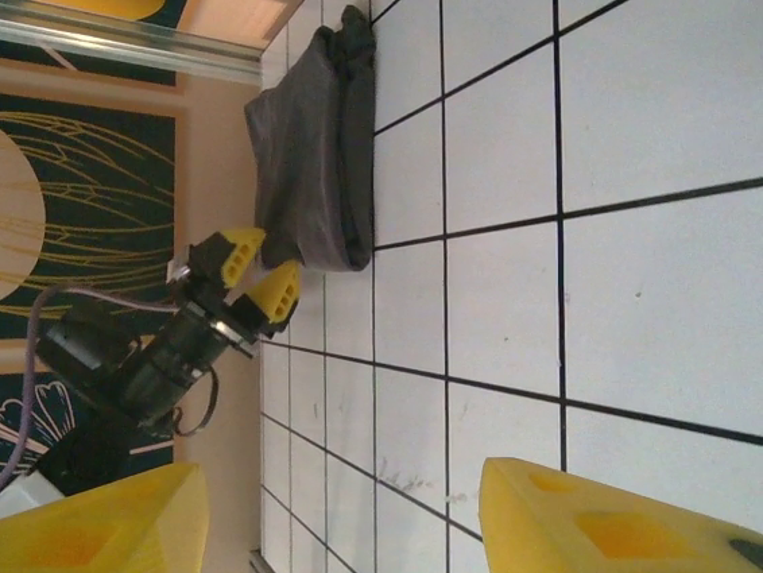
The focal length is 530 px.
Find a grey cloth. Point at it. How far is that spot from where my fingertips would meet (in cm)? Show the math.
Where the fingertips would meet: pixel (342, 488), depth ≈ 9.3 cm
Grey cloth: pixel (309, 123), depth ≈ 48.2 cm
Ahead = object depth - fingertip depth = 48.2 - 9.3 = 38.9 cm
Right of the fingertips ≈ -2.2 cm
Down from the fingertips ≈ -18.7 cm
Total distance = √(ahead² + right² + down²) = √(38.9² + (-2.2)² + (-18.7)²) = 43.2 cm
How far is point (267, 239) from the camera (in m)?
0.566
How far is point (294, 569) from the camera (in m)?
0.635
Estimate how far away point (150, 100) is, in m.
0.738
